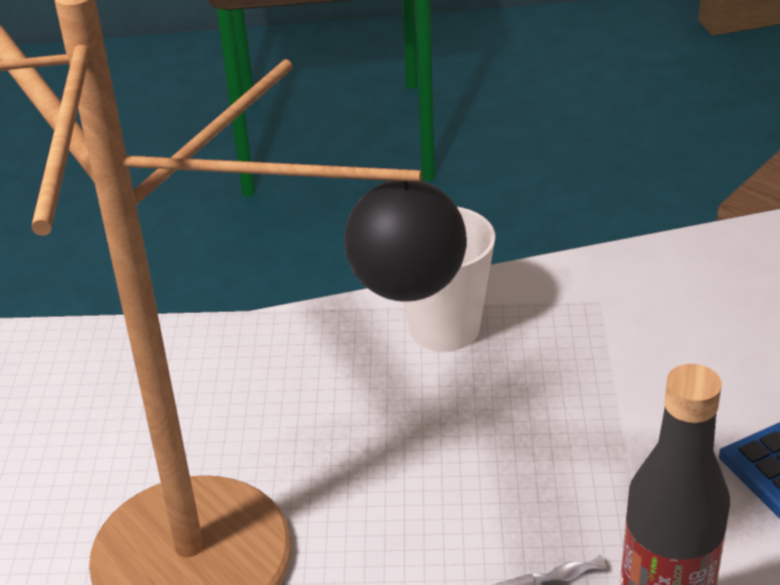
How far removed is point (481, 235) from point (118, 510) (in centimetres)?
36.3

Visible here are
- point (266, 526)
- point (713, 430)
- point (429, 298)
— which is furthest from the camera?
point (429, 298)

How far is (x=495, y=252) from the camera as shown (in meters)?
2.675

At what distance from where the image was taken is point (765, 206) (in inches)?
77.91

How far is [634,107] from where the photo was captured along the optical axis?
120.51 inches

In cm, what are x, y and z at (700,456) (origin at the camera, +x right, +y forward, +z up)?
(17.7, 77.6, -9.3)

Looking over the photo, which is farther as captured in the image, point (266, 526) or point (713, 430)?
point (266, 526)

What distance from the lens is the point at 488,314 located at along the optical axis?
1.169 m

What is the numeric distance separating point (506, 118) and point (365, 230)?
2376 millimetres

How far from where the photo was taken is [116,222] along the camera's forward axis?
77.4 centimetres

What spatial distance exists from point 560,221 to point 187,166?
80.69 inches

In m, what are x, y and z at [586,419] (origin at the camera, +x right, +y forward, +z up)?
(0.153, 1.065, -0.099)

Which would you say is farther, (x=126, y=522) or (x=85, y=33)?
(x=126, y=522)

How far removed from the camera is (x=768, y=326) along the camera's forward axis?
3.745 ft

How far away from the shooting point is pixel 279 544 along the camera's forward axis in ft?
3.160

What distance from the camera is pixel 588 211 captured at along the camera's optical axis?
9.074ft

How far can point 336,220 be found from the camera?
9.115 feet

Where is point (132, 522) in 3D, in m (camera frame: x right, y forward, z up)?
(-0.186, 0.986, -0.166)

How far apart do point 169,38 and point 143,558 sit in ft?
8.561

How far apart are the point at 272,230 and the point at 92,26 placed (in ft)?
6.773

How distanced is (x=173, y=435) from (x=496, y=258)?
71.40 inches

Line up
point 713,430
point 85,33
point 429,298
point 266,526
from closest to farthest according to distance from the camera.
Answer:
1. point 85,33
2. point 713,430
3. point 266,526
4. point 429,298
